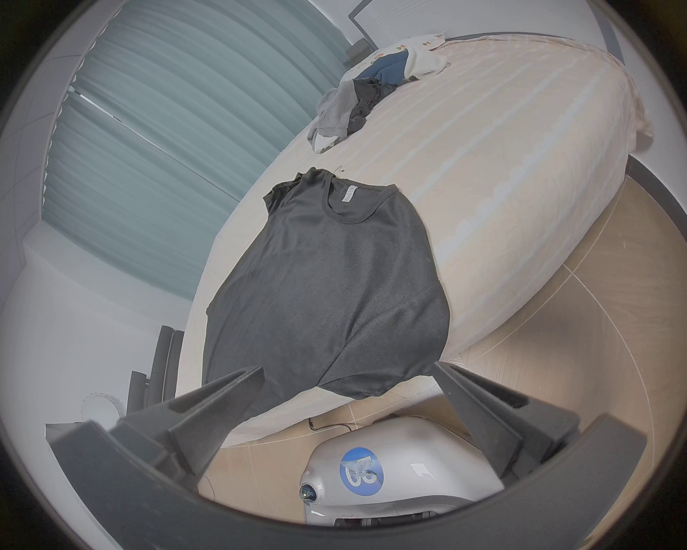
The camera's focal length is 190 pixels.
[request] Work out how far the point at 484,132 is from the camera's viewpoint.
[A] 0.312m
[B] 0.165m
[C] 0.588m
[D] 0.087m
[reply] B
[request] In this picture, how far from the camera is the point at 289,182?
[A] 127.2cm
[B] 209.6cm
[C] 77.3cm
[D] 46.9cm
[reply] D
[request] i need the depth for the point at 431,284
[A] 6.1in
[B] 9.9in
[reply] A
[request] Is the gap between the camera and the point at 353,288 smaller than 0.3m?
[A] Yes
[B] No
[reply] A
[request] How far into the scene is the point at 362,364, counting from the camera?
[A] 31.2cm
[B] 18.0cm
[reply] B
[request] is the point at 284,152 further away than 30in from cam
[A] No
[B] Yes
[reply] B
